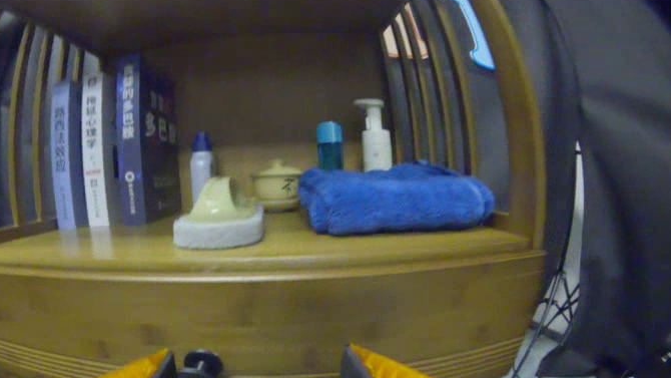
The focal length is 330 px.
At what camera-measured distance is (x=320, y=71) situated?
574 mm

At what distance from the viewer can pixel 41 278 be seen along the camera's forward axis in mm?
158

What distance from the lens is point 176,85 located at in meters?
0.523

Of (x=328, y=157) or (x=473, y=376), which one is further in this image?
(x=328, y=157)

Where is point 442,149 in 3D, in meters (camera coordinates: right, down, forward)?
(0.145, -0.062, 0.426)

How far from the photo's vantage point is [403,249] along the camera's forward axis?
0.764ft

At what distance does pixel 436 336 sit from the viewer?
20.8cm

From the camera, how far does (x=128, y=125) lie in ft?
1.161

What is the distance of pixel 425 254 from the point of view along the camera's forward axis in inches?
8.76

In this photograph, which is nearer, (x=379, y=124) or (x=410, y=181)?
(x=410, y=181)

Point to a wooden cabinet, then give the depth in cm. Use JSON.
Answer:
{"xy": [13, 318], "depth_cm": 14.9}

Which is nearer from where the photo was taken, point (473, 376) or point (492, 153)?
point (473, 376)

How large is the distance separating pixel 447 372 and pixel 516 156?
21.4 centimetres

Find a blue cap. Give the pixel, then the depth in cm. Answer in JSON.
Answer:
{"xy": [202, 141], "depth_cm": 45.0}

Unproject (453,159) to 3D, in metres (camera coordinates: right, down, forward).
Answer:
(0.146, -0.044, 0.387)

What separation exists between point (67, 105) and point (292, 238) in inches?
14.87

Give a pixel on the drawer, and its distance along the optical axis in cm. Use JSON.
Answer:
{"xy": [252, 328], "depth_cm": 18.5}

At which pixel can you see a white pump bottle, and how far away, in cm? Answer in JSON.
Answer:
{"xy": [376, 136], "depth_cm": 50.0}

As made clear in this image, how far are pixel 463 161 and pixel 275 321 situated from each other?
0.980 ft

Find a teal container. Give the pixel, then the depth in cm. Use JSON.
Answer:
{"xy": [328, 145], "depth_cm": 47.7}

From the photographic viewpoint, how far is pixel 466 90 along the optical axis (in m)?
0.345

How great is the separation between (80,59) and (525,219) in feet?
2.196

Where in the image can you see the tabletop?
[92, 251]
